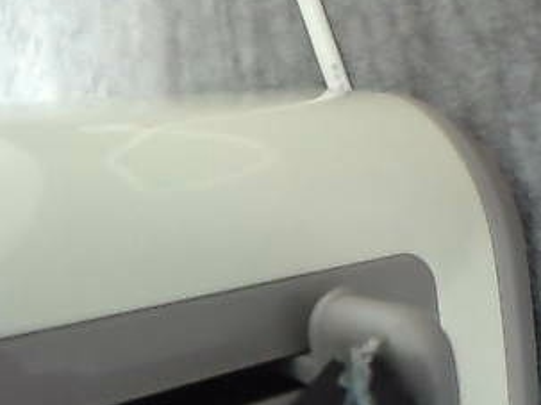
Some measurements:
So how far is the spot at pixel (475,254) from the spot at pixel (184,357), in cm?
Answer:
6.9 cm
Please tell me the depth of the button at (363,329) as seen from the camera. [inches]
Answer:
5.4 in
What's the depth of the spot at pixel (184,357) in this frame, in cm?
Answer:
13.6 cm
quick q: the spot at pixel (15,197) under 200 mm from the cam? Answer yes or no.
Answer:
yes
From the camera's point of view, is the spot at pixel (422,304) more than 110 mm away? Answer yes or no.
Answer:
yes
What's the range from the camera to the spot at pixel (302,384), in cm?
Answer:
14.7 cm
